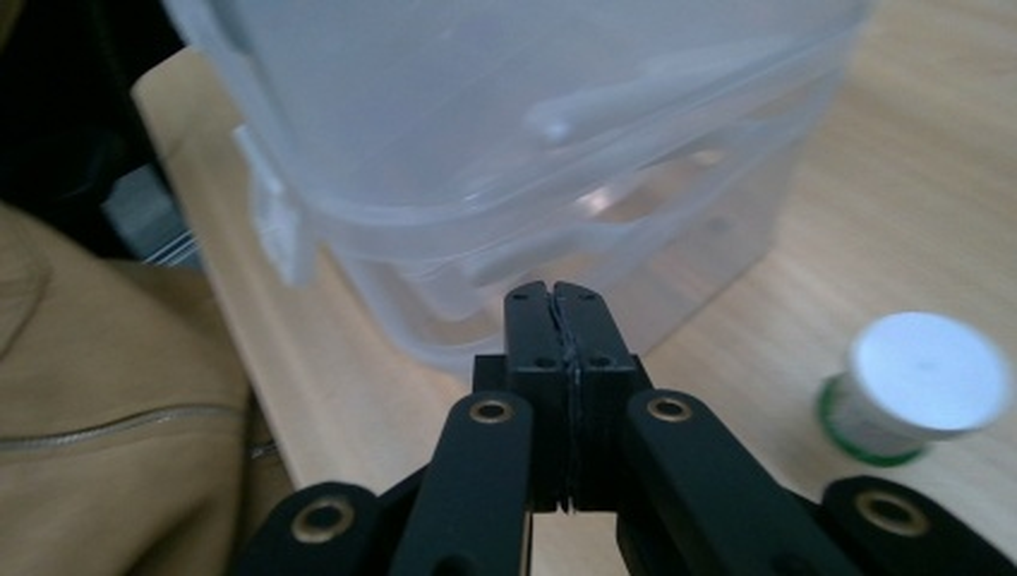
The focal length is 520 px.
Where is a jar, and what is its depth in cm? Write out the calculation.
Position in the image: (917, 385)
Endpoints: (886, 315), (933, 441)
Apparent size = sqrt((933 - 886)^2 + (441 - 315)^2) = 134 px
Actual size ≈ 4.1 cm
Distance from the camera = focal length * actual size / apparent size = 520 * 4.1 / 134 = 15.9 cm
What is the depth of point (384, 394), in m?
0.270
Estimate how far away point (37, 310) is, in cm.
27.9
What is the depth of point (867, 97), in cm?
28.6
